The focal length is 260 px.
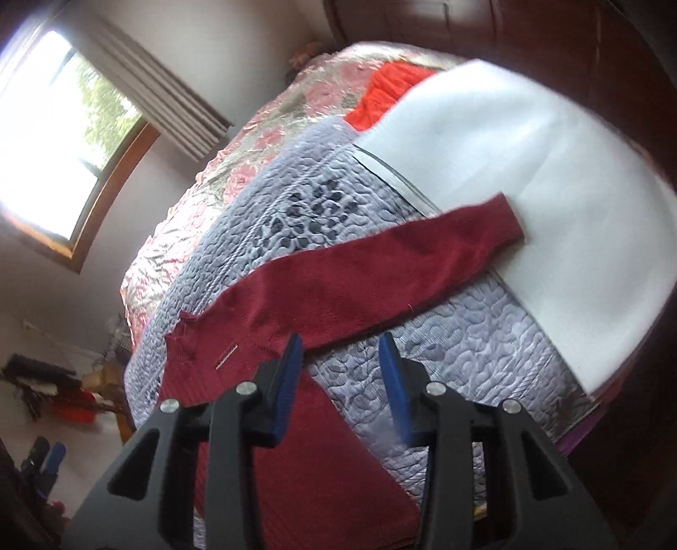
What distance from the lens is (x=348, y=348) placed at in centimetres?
34.8

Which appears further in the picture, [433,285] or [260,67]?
[260,67]

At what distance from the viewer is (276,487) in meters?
0.316

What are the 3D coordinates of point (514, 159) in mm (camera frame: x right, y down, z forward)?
(269, -182, 304)

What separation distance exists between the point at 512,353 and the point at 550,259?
14.2 centimetres

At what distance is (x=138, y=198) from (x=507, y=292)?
2142 millimetres

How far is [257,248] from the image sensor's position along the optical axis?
0.444 meters

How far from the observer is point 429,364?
30.2 centimetres

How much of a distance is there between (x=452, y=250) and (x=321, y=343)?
22.7 cm

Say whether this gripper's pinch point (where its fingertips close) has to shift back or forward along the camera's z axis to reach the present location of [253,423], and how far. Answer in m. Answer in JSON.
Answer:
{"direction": "back", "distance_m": 0.061}

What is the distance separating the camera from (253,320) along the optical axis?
0.416 meters

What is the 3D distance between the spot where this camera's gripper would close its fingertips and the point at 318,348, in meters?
0.241

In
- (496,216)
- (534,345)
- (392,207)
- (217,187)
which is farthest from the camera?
(217,187)

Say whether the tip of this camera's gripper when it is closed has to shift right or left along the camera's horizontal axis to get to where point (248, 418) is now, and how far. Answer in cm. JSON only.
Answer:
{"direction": "left", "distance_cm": 3.0}

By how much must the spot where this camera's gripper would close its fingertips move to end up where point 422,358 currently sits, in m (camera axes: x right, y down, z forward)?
(0.103, 0.067, 0.178)

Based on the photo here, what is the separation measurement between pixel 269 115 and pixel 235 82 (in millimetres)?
665

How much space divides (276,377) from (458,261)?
31.7 cm

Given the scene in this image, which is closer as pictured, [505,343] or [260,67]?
[505,343]

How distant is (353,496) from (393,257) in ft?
1.169

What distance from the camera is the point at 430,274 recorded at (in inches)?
13.52

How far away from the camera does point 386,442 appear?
28.5cm

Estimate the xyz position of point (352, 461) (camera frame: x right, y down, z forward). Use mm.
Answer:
(17, 248, 286)

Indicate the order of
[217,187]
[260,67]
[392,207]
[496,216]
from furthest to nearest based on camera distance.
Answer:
[260,67]
[217,187]
[392,207]
[496,216]

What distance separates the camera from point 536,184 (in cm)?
28.1

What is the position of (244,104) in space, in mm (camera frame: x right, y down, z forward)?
(-669, -1215, 1438)

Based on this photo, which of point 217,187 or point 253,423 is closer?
point 253,423

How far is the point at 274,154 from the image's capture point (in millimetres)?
953
